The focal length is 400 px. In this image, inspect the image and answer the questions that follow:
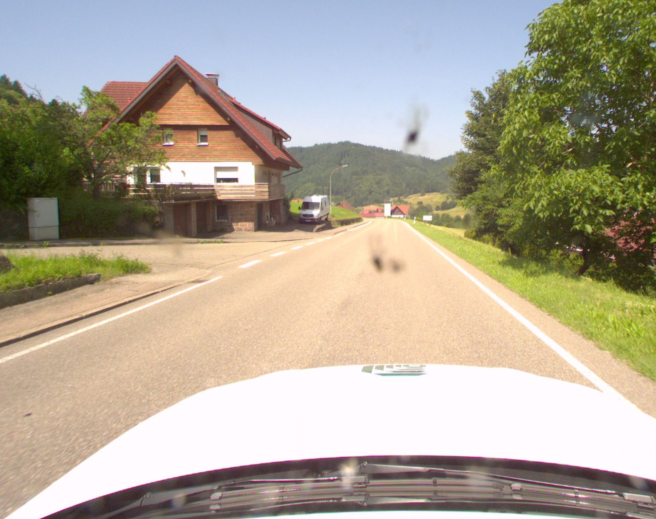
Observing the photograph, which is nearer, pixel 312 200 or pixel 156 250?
pixel 156 250

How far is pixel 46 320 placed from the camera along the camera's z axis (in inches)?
263

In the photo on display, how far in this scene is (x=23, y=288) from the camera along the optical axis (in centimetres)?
764

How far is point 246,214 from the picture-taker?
29.6m

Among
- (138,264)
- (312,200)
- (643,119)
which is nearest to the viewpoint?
(643,119)

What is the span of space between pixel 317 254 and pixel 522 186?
28.5ft

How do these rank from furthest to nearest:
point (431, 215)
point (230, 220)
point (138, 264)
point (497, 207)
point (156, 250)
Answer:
point (431, 215), point (230, 220), point (497, 207), point (156, 250), point (138, 264)

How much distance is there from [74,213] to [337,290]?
12760 mm

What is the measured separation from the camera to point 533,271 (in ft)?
29.0

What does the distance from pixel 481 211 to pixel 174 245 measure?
1541cm

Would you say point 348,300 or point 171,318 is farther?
point 348,300

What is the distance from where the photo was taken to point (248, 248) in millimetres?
17732

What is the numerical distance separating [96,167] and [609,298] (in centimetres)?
2020

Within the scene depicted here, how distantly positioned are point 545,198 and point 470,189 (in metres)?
16.8

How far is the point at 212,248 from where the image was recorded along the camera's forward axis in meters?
16.5

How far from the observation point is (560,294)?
6268 mm

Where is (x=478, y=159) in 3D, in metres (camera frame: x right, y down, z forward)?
(8.68, -5.65, 21.37)

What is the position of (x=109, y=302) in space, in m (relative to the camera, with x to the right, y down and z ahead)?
(-3.66, 0.69, 7.62)

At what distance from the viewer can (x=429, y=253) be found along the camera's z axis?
48.0ft

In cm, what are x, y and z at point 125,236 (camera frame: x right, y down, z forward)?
(-859, -106, 1883)

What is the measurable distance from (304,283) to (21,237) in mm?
11261

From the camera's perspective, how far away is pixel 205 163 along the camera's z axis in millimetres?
28977

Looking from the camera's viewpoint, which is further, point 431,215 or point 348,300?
point 431,215
